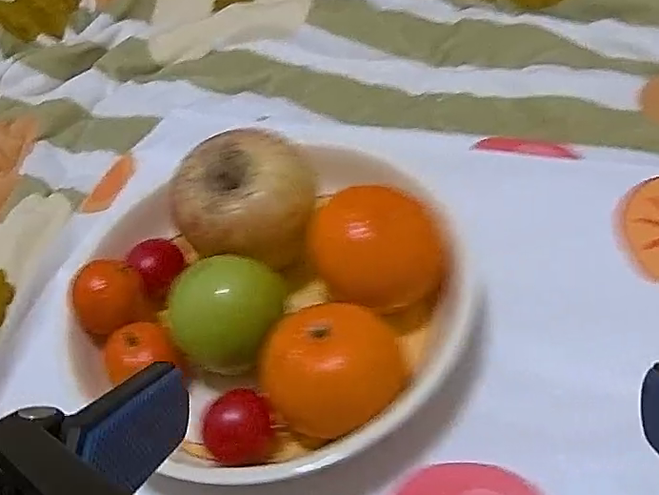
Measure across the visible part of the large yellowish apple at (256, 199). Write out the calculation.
True size ≈ 7.0 cm
Opposite edges: (170, 190), (314, 206)
Size in the image = sqrt((314 - 170)^2 + (206 - 190)^2) = 145 px
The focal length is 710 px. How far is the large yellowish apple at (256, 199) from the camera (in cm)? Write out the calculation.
Distance from the camera = focal length * true size / size in the image = 710 * 7.0 / 145 = 34.3 cm
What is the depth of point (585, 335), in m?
0.322
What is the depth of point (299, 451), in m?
0.284
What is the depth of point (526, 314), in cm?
33.5
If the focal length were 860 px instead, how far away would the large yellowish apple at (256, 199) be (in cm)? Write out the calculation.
Distance from the camera = focal length * true size / size in the image = 860 * 7.0 / 145 = 41.5 cm
